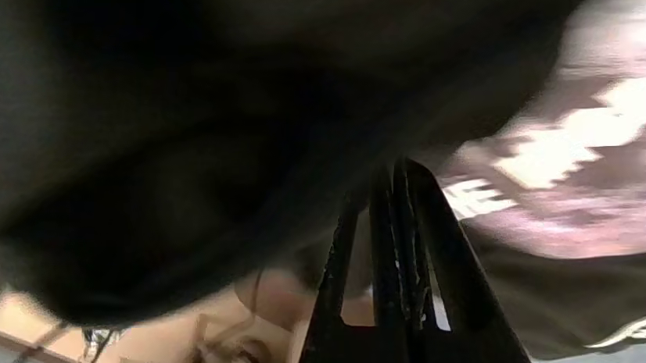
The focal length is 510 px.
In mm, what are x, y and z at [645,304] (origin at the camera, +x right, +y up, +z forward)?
(131, -50, 198)

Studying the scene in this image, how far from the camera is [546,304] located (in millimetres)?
209

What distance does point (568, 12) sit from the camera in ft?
0.367

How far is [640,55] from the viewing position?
0.125m

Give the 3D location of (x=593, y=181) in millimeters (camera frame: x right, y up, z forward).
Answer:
(90, 0, 165)

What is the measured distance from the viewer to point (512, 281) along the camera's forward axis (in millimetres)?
208

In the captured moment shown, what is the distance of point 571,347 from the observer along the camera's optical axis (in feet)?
0.718

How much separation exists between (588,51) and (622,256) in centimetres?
10.1

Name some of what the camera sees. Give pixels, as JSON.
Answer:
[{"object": "garment", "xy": [196, 87]}]

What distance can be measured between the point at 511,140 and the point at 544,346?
119 millimetres

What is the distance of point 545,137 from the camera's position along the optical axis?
153 mm

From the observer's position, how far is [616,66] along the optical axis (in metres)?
0.129

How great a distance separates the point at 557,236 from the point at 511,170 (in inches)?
1.68

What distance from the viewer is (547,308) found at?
21.0 cm
